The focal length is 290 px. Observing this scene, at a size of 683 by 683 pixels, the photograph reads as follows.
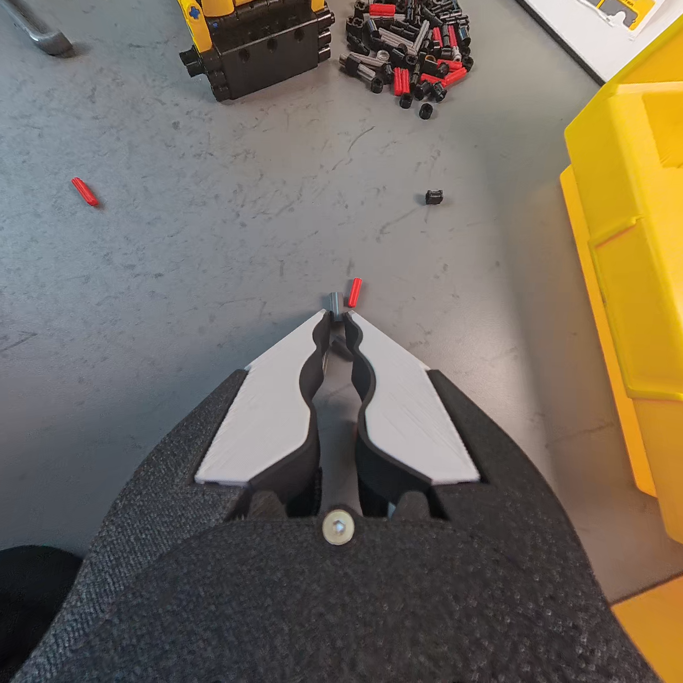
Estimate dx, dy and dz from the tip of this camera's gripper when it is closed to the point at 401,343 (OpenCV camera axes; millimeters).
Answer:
(33, 16, 5)

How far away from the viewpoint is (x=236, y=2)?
0.14m

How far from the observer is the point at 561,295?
169mm

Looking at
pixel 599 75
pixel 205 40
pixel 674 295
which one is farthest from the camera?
pixel 599 75

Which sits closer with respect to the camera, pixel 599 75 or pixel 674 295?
pixel 674 295

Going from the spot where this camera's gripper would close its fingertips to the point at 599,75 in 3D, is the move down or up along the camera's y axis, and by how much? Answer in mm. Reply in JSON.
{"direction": "up", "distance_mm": 160}

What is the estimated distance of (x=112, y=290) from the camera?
0.15 metres

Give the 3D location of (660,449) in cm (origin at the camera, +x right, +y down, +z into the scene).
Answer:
(14.0, 4.7, 12.6)

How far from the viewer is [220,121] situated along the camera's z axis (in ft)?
0.54

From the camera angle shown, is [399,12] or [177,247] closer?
[177,247]

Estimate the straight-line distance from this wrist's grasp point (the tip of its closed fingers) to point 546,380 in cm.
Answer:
12.1

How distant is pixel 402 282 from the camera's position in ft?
0.53

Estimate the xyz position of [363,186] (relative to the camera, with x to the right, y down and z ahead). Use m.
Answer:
(0.013, -0.091, 0.168)

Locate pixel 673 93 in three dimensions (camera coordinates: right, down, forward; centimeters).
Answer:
(15.1, -11.2, 13.0)

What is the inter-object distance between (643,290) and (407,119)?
15.4 centimetres

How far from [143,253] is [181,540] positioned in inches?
5.91

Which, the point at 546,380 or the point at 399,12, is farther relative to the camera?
the point at 399,12

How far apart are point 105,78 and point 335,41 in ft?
0.45

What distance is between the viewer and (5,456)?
0.439 ft

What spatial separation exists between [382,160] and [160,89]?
13.4cm

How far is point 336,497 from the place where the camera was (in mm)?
144

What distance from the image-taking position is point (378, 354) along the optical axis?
0.10 m

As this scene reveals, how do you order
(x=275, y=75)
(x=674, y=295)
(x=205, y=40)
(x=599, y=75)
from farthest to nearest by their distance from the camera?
(x=599, y=75)
(x=275, y=75)
(x=205, y=40)
(x=674, y=295)

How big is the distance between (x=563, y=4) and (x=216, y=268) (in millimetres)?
287

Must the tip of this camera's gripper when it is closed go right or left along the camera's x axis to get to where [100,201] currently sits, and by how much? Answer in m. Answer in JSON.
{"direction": "left", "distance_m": 0.129}

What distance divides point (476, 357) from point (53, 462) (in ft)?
0.71

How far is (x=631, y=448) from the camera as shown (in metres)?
0.15
